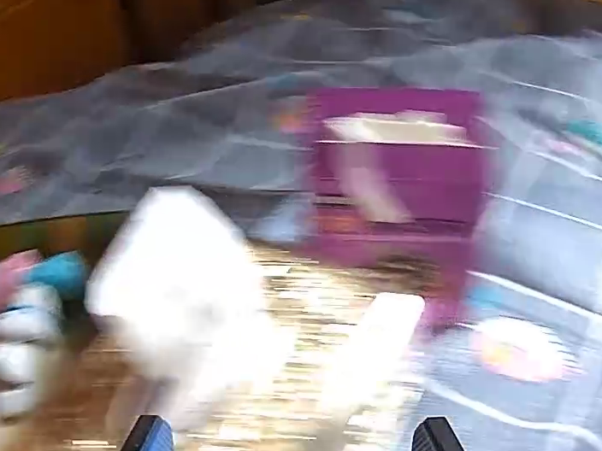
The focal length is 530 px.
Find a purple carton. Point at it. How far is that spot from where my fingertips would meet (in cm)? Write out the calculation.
Where the fingertips would meet: at (295, 432), depth ≈ 12.9 cm
Purple carton: at (401, 159), depth ≈ 25.1 cm
Forward = object depth - fingertip depth = 25.1 - 12.9 = 12.2 cm
Right of the fingertips ≈ 5.4 cm
Down from the fingertips ≈ -10.0 cm
Total distance = sqrt(forward^2 + right^2 + down^2) = sqrt(12.2^2 + 5.4^2 + (-10.0)^2) = 16.7 cm
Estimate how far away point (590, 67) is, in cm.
53.5
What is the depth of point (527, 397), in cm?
29.1
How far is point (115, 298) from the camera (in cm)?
16.9
